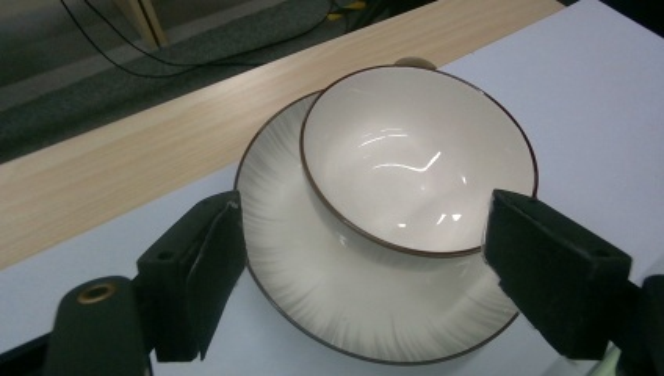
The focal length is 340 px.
- Calculate the distance from the spot at (306, 146) to the spot at (201, 248). Use cm. Format: JSON
- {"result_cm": 10.6}
- the camera and the spot at (108, 132) less than 60 centimeters apart? Format: JSON
- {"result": true}
- Compared to the spot at (306, 146), how much farther from the lens is the spot at (77, 54), in cm? Format: JSON
- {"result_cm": 106.0}
- I need the depth offset of the spot at (191, 188) relative to the spot at (478, 90), please. Use cm. Format: JSON
- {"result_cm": 4.1}
